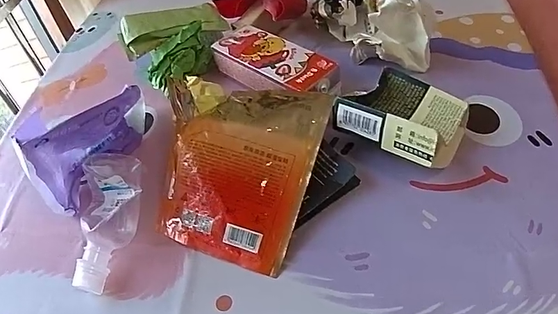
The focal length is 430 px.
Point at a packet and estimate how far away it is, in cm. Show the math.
Position in the image: (243, 161)
Edge pixels: (173, 144), (306, 188)
Span in the image = sqrt((306 - 173)^2 + (188 - 144)^2) = 140 px
Real span ≈ 11.3 cm
Depth = focal length * real span / span in the image = 430 * 11.3 / 140 = 34.7 cm
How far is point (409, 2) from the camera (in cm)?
34.2
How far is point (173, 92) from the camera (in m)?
0.366
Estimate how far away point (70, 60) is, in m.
0.555
